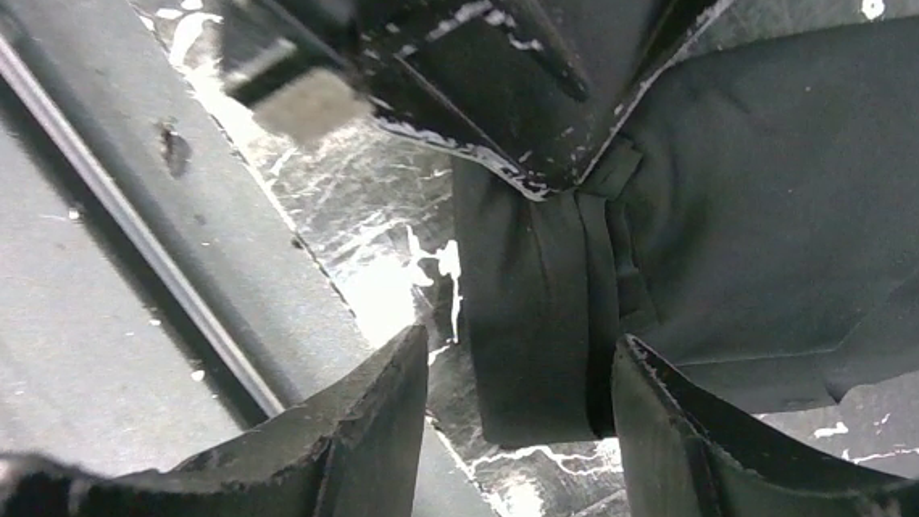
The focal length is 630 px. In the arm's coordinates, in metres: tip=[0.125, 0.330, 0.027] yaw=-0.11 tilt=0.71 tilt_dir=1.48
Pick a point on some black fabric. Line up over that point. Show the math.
Black fabric: at (815, 235)
Where the gripper would land: (515, 347)
Error right in the image ~ 0.074 m
Error up in the image ~ 0.025 m
Image right, in the arm's axes = (cos(yaw), sin(yaw)) = (cos(-0.11), sin(-0.11)) = (0.994, -0.110)
Image up, in the arm's axes = (-sin(yaw), cos(yaw)) = (0.110, 0.994)
Move = error right * image right + error up * image up = 0.074 * (0.994, -0.110) + 0.025 * (0.110, 0.994) = (0.076, 0.017) m
Goal = tip + move = (0.125, 0.330) + (0.076, 0.017) = (0.201, 0.347) m
Length of the move = sqrt(0.076**2 + 0.017**2) = 0.078 m
Lined up already (within 0.02 m)? 0.078 >= 0.02, so no
